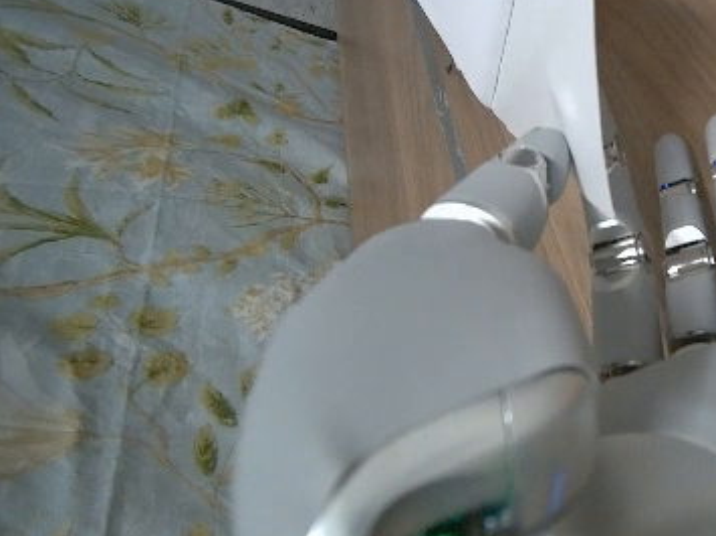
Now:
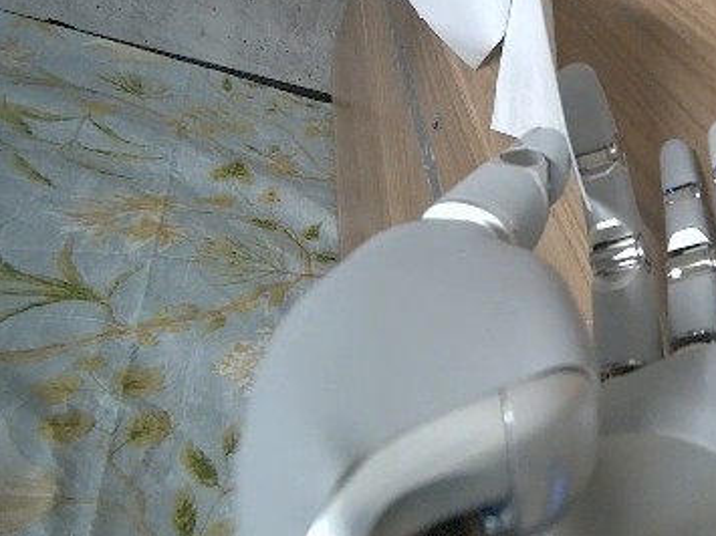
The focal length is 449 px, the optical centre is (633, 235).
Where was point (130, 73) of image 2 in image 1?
[126, 1]
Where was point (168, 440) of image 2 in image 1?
[186, 380]
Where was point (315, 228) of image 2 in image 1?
[324, 172]
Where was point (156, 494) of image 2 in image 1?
[177, 432]
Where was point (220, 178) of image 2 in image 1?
[226, 116]
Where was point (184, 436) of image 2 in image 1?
[201, 376]
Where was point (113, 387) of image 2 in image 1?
[129, 327]
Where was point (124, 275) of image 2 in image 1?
[133, 213]
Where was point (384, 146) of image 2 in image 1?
[394, 89]
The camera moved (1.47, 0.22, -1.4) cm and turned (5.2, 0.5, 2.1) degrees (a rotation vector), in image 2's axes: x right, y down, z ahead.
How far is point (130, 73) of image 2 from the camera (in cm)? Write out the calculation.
Same point in image 1: (126, 1)
Lens distortion: small, but non-square pixels can throw off triangulation
Estimated depth ~ 65.8 cm
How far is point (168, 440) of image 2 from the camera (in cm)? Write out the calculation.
Same point in image 1: (186, 380)
Lens distortion: small, but non-square pixels can throw off triangulation
Estimated depth ~ 37.4 cm
